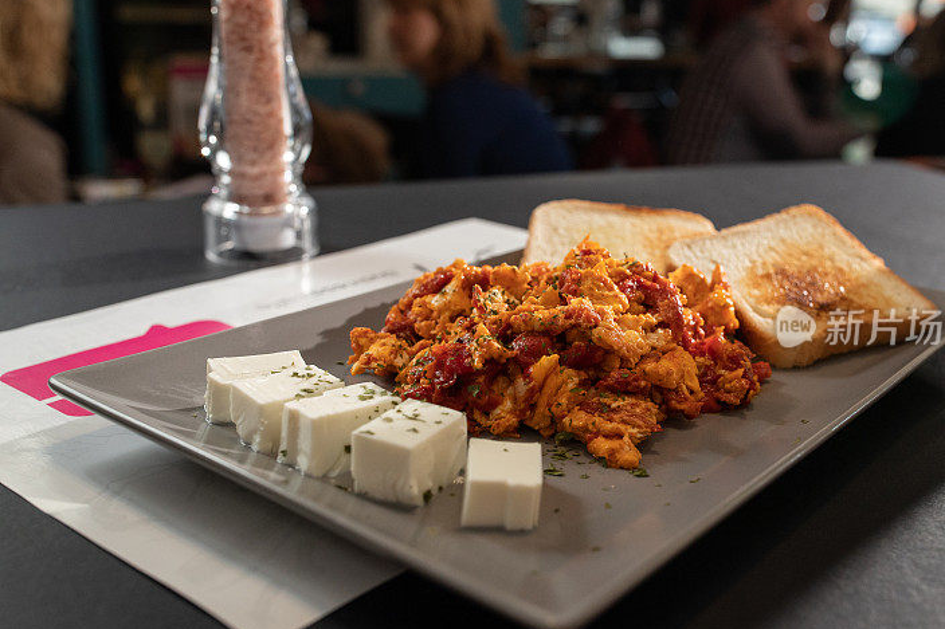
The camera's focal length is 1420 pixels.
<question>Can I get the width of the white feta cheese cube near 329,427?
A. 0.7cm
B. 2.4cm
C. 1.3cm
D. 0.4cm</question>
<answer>B.</answer>
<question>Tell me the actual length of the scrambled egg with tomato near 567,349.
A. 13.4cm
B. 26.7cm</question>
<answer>A.</answer>
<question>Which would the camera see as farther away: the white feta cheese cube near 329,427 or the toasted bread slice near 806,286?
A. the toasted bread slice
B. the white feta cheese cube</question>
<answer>A.</answer>
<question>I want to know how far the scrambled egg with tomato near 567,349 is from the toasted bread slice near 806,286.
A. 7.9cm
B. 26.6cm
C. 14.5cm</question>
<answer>C.</answer>
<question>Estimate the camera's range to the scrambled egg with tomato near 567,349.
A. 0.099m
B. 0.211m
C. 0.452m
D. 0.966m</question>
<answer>C.</answer>
